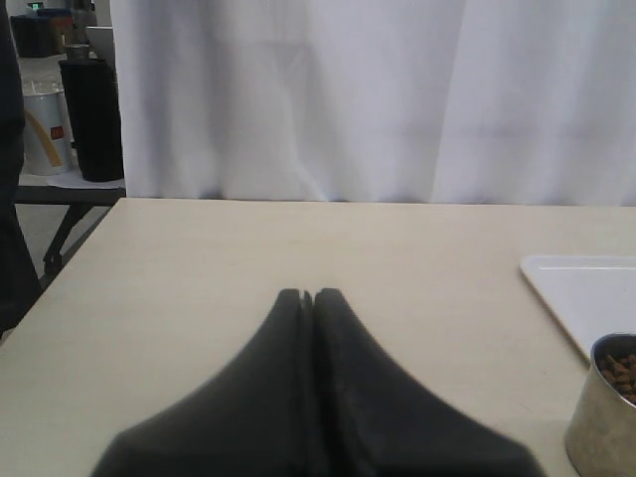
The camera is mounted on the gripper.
point (488, 130) vs point (467, 324) nearer: Point (467, 324)
point (562, 353) depth (from camera): 0.440 metres
depth at point (168, 148): 0.646 metres
point (63, 341) z-depth: 0.421 metres
measured distance point (488, 130) to point (63, 341): 0.554 metres
point (311, 230) ↔ point (467, 324) distance: 0.232 metres
depth margin point (311, 230) over point (93, 356): 0.216 metres
